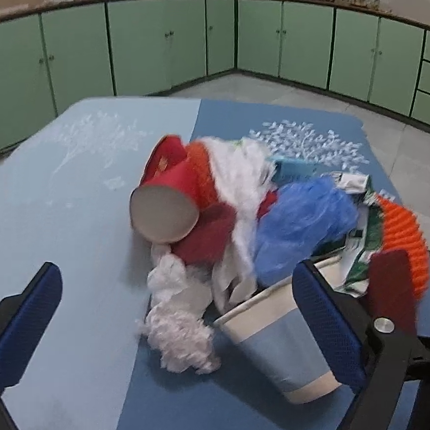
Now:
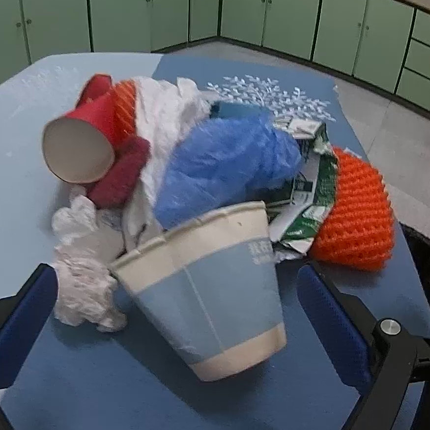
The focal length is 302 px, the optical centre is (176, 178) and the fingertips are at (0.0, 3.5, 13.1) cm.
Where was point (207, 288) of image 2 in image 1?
[302, 331]
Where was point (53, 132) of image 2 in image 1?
[141, 199]
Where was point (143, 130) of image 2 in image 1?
[225, 194]
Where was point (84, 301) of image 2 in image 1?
[191, 351]
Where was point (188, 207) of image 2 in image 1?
[286, 267]
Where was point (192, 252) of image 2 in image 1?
[289, 303]
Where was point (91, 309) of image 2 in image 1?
[196, 357]
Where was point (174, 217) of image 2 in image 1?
[275, 276]
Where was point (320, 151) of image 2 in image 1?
[369, 202]
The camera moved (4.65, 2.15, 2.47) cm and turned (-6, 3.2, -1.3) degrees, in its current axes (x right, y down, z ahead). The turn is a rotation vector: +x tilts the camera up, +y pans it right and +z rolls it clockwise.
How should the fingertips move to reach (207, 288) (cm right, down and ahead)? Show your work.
In image 1: (302, 331)
Lens distortion: too large to triangulate
Depth ~ 12.8 cm
Right of the camera ~ 1.4 cm
Down from the camera ~ 4.9 cm
From the fingertips = (right, down, depth) - fingertips = (1.4, 4.9, 12.8) - (0.0, 3.5, 13.1) = (1.4, 1.4, -0.3) cm
Between the fingers? maybe
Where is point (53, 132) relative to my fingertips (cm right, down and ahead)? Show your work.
In image 1: (141, 199)
Lens distortion: too large to triangulate
Depth ~ 19.2 cm
Right of the camera ~ -8.4 cm
Down from the camera ~ -3.1 cm
From the fingertips = (right, down, depth) - fingertips = (-8.4, -3.1, 19.2) - (0.0, 3.5, 13.1) = (-8.4, -6.6, 6.1) cm
Between the fingers? no
